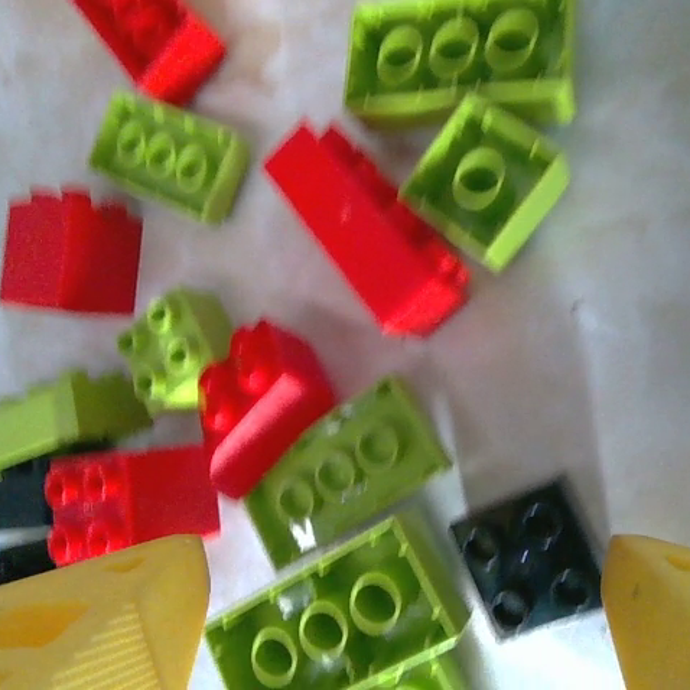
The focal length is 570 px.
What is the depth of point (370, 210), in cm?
14.8
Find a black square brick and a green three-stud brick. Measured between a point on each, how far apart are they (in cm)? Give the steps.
Black square brick: pixel (530, 553), depth ≈ 13.9 cm
Green three-stud brick: pixel (338, 618), depth ≈ 14.0 cm
Difference across the image ≈ 5.0 cm
Depth difference = 14.0 - 13.9 = 0.1 cm
Distance = √(difference across the image² + depth difference²) = √(5.0² + 0.1²) = 5.0 cm
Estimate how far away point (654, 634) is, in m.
0.077
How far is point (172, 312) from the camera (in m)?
0.182
